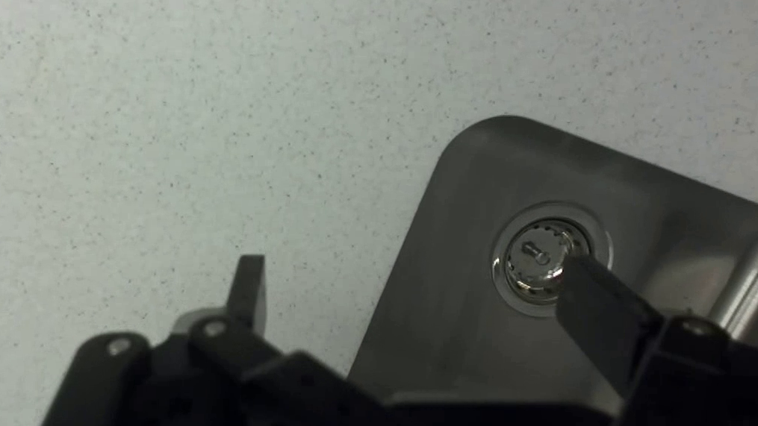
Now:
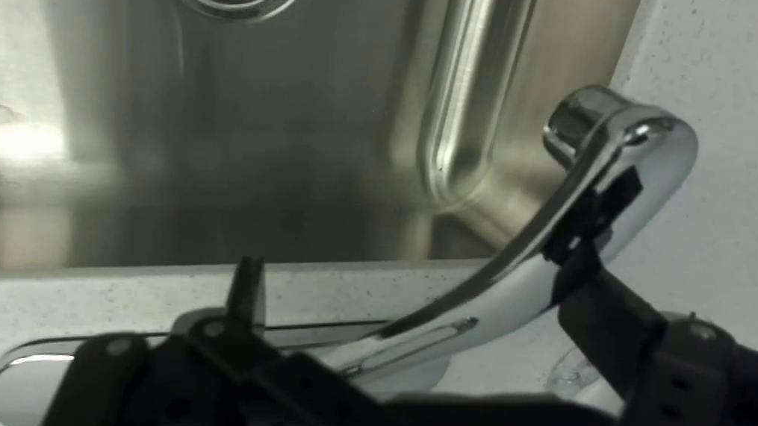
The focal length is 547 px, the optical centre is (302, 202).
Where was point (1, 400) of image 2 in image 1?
out of view
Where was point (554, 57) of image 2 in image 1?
out of view
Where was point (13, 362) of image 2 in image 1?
out of view
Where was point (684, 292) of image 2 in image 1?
out of view
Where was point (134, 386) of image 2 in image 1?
on the gripper
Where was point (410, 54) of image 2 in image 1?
hidden
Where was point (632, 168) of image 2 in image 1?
out of view
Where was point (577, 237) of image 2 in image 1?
moved
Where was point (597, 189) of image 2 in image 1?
out of view
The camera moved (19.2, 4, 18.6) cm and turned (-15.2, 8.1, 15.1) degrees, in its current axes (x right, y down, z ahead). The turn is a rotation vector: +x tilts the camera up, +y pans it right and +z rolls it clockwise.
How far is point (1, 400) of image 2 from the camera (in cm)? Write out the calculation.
Match in image 1: out of view, so can't triangulate
Depth by eye ≈ 27.1 cm
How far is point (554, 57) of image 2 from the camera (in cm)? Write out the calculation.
Match in image 1: out of view, so can't triangulate
Depth by eye ≈ 35.7 cm
